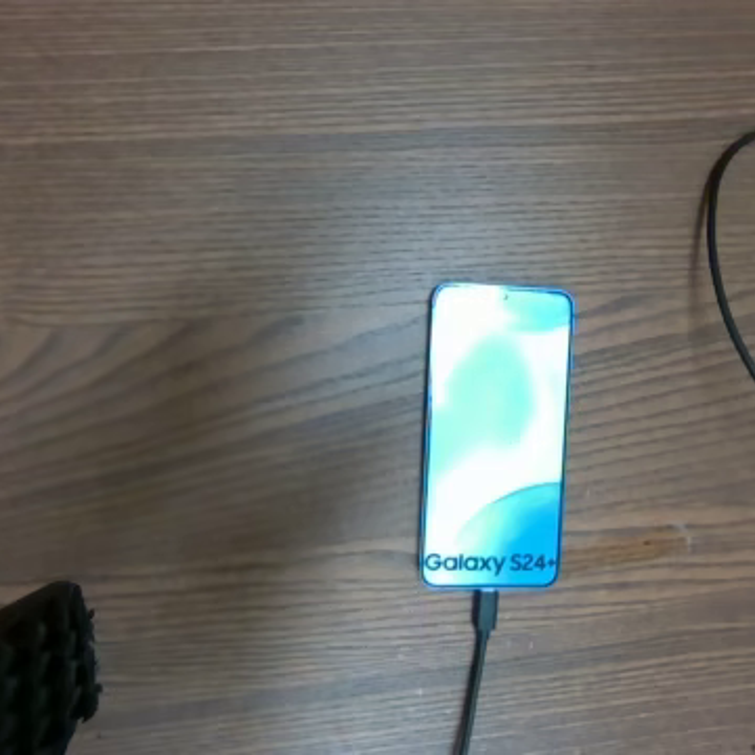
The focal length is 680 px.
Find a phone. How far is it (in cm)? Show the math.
Position in the image: (500, 326)
Endpoints: (487, 587), (503, 286)
Size in pixels = √((503 - 487)² + (587 - 286)²) = 301 px
Actual size ≈ 15.7 cm
Distance = focal length × actual size / size in pixels = 680 × 15.7 / 301 = 35.5 cm
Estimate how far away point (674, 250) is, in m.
0.376
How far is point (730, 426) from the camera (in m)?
0.384
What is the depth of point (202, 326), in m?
0.339
